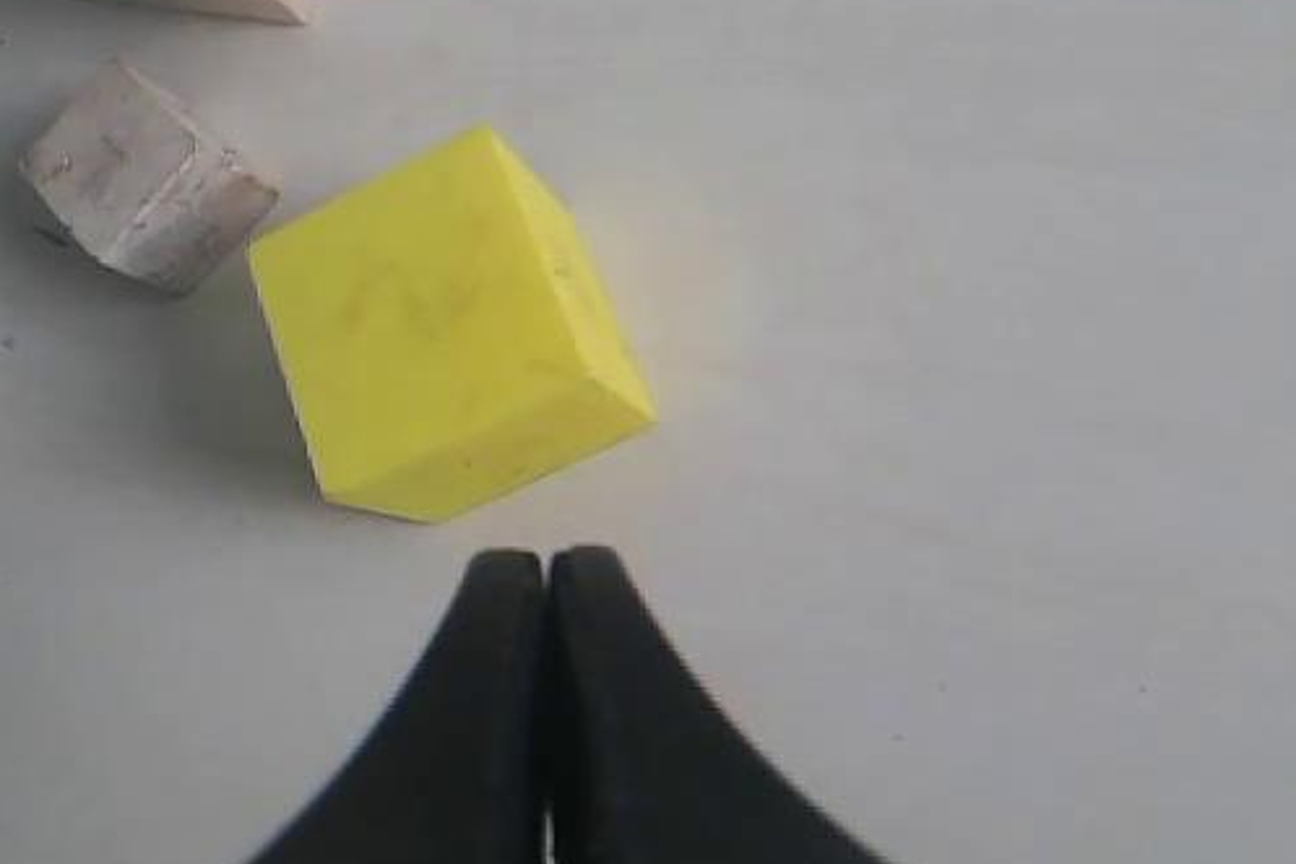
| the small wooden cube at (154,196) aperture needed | 5.3cm. |
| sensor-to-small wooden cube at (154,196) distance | 31.1cm. |
